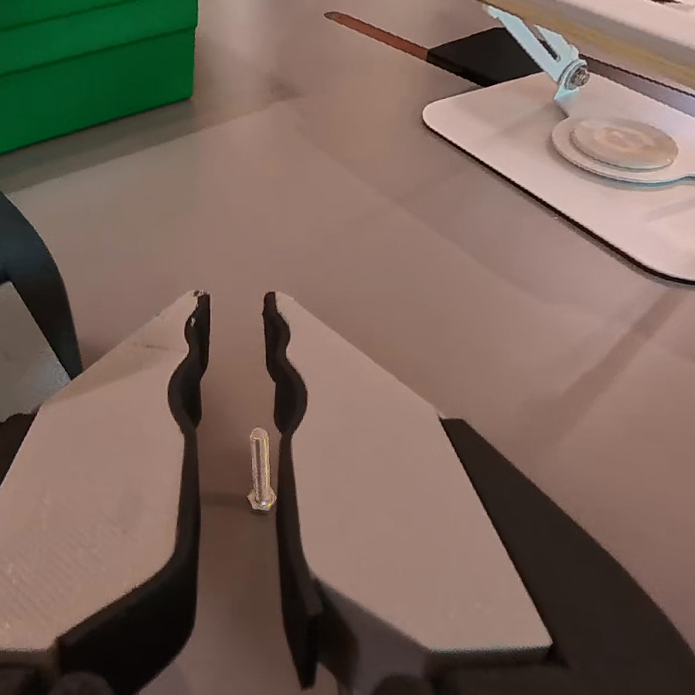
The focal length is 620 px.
Measured in 3D, the distance from the bolt located at (259,468) to the green bin located at (52,49) is 29.8 centimeters.
The distance from the camera to the bolt located at (259,468) is 23.3 centimeters.
Measured from the camera, the farther of the green bin located at (52,49) and pixel (345,59) is pixel (345,59).
The 3D distance between the stand located at (630,211) and the table located at (421,338) comes to 17.0 centimeters.
Taking depth into account, pixel (69,124) and pixel (690,570) are 41.4 centimeters apart.
The camera is separated from the table located at (421,338) by 30.7 centimeters.
The stand located at (630,211) sits 39.5 centimeters from the camera.
Pixel (69,124) lies at roughly 39.8 centimeters from the camera.
